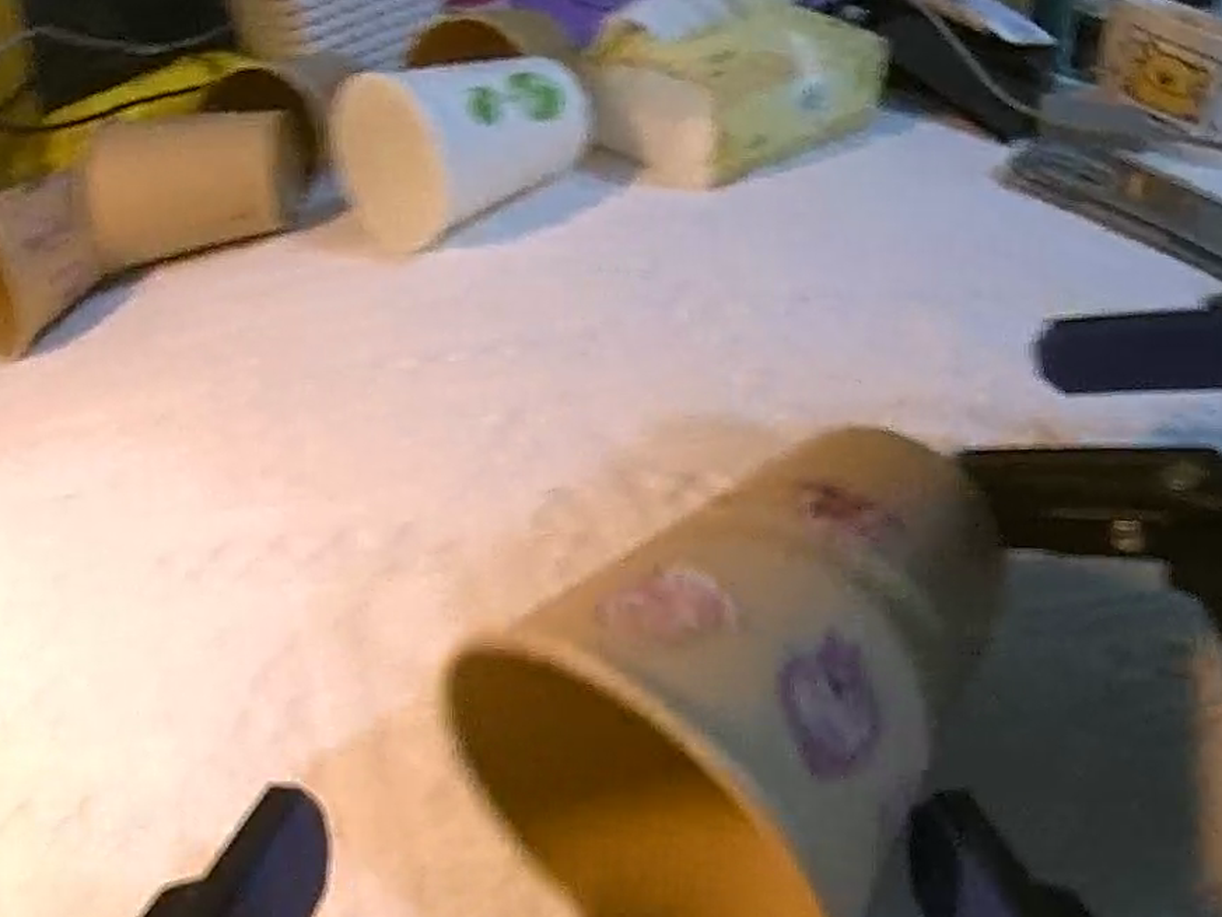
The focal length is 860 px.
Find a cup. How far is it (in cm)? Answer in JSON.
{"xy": [759, 654], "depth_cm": 9.7}
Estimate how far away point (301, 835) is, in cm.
10.6
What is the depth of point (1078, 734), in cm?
16.1
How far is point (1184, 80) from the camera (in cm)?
32.0
